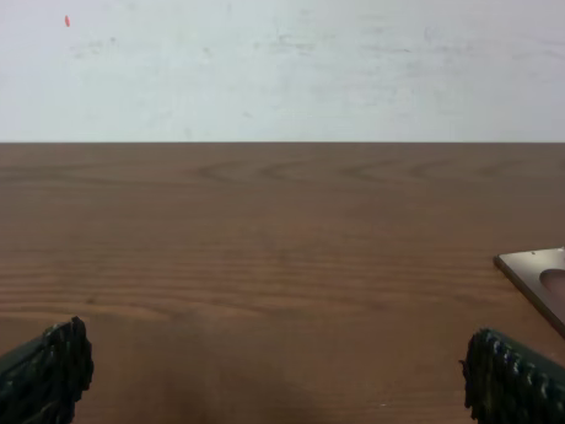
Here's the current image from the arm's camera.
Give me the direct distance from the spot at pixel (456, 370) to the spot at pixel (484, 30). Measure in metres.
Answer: 0.478m
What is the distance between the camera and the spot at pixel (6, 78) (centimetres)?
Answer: 50.5cm
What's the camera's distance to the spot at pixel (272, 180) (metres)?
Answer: 0.505m
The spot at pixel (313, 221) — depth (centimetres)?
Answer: 43.2cm
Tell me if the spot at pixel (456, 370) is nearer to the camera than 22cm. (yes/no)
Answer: No
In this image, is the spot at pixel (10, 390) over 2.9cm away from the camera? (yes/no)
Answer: Yes
